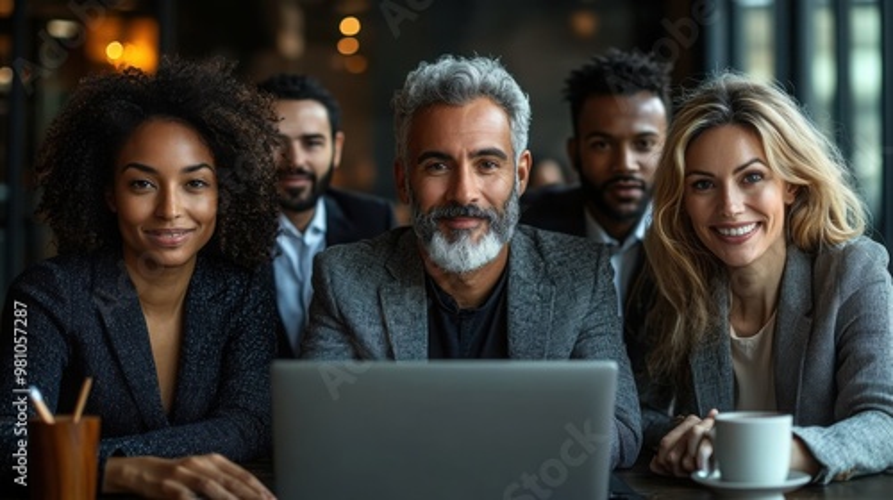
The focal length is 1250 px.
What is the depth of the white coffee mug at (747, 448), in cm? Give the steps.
Endpoints: (713, 448), (791, 448)
Physical size ~ 12.7 cm
Size in pixels = 791 - 713 = 78 px
Distance = focal length * physical size / size in pixels = 1250 * 12.7 / 78 = 203.5 cm
